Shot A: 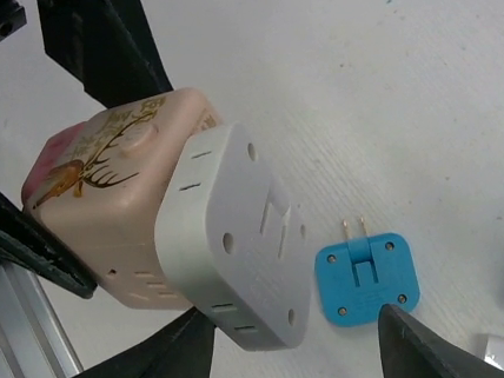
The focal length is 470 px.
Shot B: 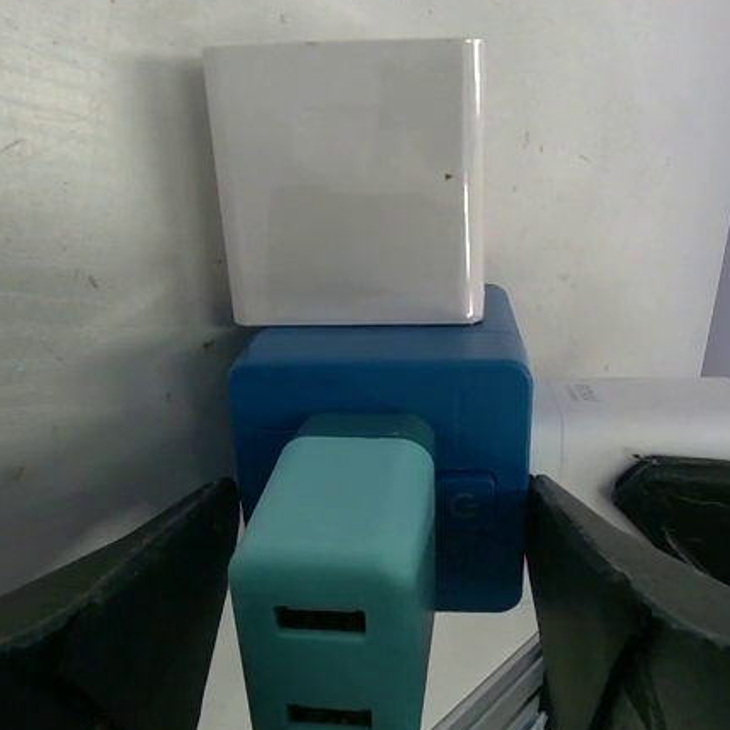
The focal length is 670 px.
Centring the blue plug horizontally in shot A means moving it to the left.
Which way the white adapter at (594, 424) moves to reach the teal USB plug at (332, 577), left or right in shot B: left.
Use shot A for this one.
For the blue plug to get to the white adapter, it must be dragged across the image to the left.
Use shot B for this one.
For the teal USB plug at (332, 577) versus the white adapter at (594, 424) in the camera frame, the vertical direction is down.
